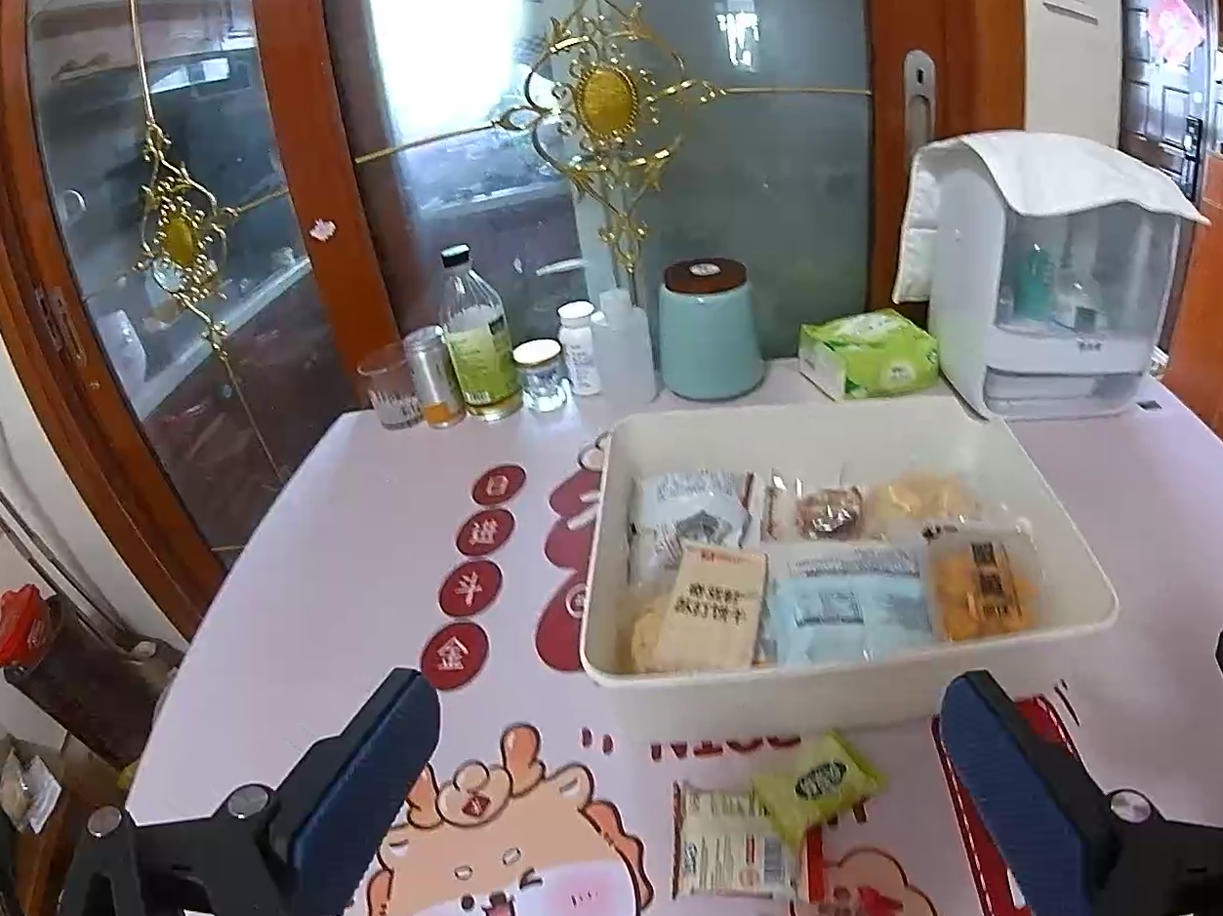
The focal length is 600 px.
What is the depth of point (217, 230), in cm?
58.1
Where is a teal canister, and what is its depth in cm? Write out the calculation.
Position in the image: (712, 356)
Endpoints: (659, 333), (755, 325)
Size in the image = √((755 − 659)² + (333 − 325)²) = 96 px
Physical size ≈ 10.1 cm
Distance = focal length × physical size / size in the image = 600 × 10.1 / 96 = 63.1 cm
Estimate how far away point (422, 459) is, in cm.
61.9
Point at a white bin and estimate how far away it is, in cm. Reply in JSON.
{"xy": [928, 431], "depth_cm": 47.9}
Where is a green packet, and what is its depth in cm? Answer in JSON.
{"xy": [831, 779], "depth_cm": 30.2}
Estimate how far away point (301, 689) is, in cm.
39.2
